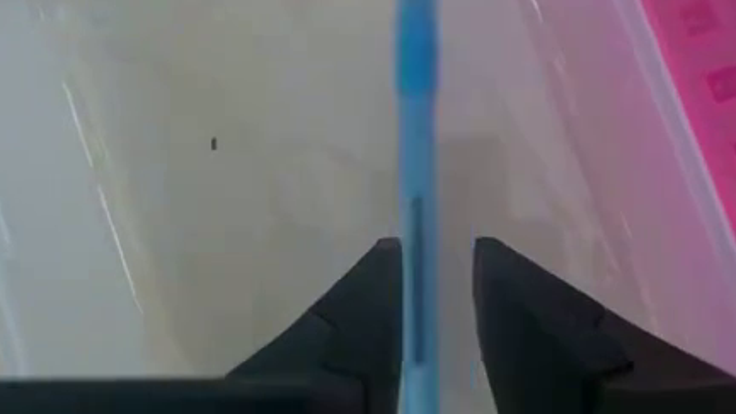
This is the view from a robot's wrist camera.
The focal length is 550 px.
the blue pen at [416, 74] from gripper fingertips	0.050 m
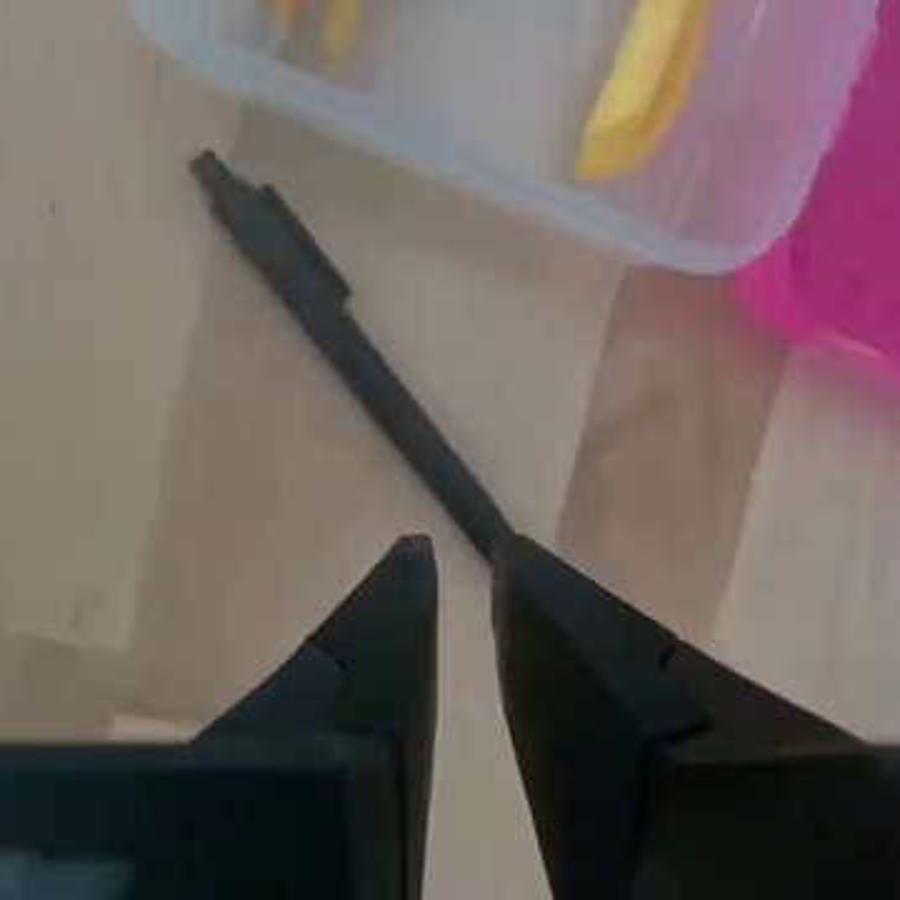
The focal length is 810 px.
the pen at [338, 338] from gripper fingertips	0.084 m
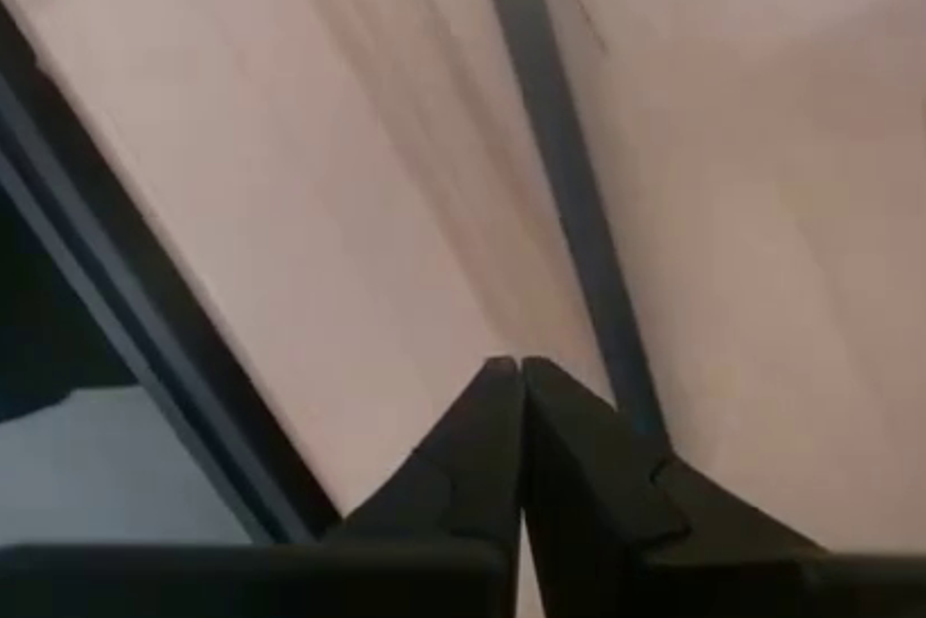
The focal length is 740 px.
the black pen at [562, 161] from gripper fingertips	0.066 m
